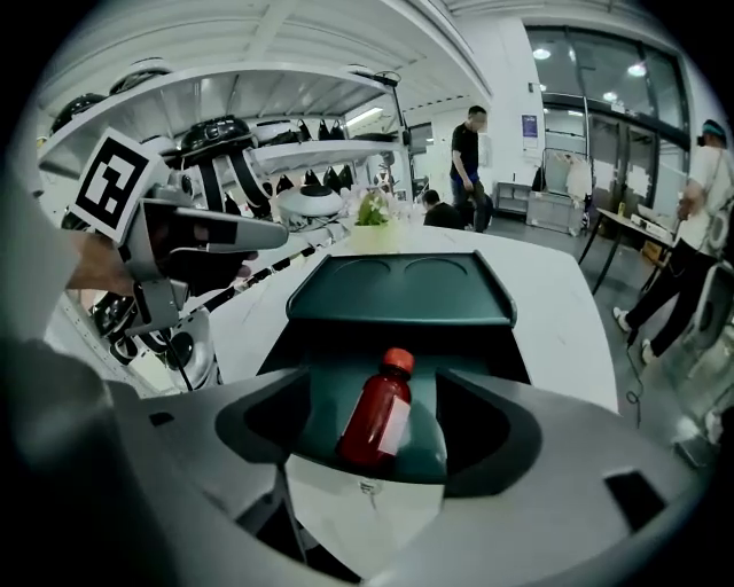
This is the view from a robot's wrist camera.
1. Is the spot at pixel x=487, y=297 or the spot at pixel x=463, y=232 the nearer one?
The spot at pixel x=487, y=297
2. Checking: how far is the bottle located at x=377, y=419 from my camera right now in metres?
0.108 m
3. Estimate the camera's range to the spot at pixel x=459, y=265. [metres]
0.226 m
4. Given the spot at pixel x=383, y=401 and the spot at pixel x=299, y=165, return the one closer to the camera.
The spot at pixel x=383, y=401
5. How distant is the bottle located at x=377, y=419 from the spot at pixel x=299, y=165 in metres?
1.369 m
